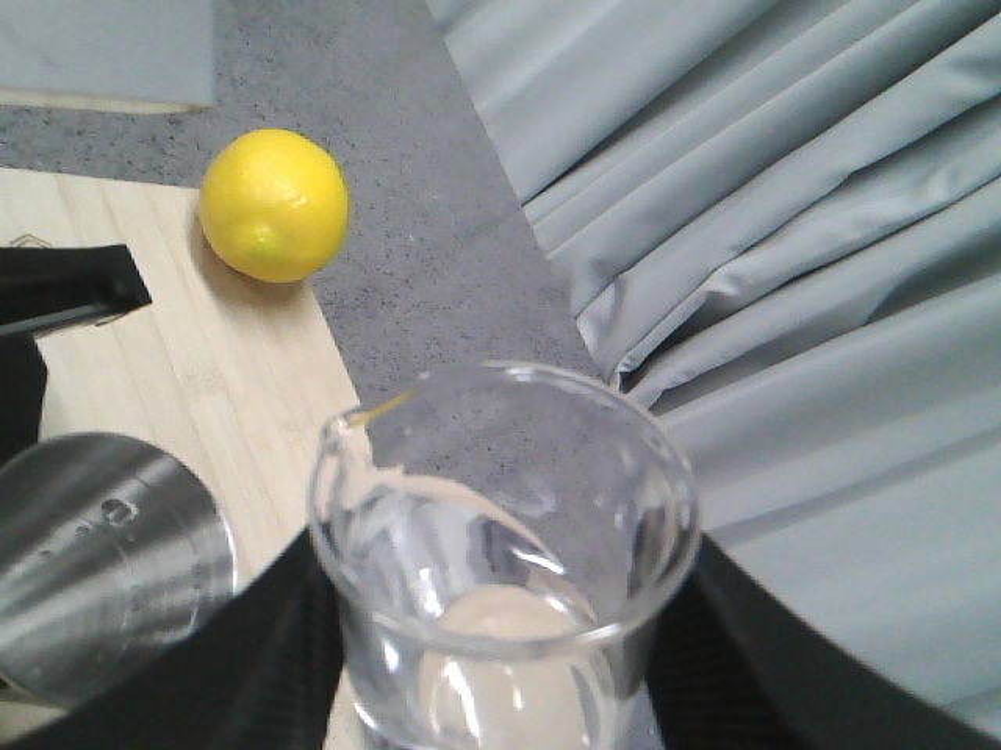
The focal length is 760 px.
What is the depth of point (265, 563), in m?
0.313
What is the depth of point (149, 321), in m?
0.321
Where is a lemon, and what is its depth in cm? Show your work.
Pixel: (272, 202)
Opposite edges: (251, 276), (298, 135)
Size in pixels = √((298 - 251)² + (276 - 135)²) = 149 px
Physical size ≈ 6.9 cm
Distance from the camera = focal length · physical size / size in pixels = 760 · 6.9 / 149 = 35.2 cm
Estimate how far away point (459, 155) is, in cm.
66.6
